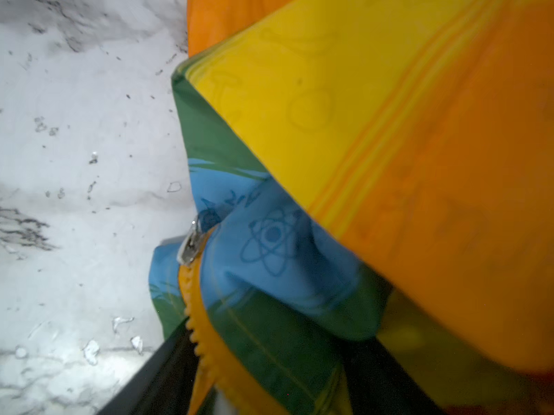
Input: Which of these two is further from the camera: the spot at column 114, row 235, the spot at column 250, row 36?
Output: spot at column 114, row 235
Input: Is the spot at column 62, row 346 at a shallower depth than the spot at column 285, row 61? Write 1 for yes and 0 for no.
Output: 0
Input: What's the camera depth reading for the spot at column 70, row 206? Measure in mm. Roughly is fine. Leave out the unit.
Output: 99
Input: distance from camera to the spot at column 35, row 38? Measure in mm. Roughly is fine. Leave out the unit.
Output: 97
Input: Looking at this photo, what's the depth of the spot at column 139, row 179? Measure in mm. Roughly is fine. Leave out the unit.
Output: 103
